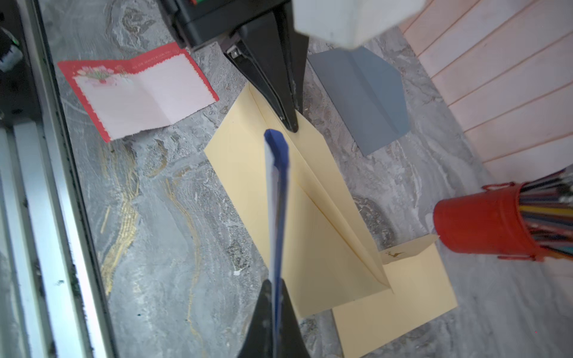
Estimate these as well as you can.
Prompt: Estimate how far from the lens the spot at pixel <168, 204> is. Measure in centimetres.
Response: Around 27.2 centimetres

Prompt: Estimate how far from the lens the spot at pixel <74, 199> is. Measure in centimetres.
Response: Around 25.0 centimetres

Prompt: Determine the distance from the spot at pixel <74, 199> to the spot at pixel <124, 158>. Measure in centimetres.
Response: Around 7.1 centimetres

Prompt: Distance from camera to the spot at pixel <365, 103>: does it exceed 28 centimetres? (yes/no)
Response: Yes

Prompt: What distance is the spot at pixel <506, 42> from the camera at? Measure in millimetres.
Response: Around 385 millimetres

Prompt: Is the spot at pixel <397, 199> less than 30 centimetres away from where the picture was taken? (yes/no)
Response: No

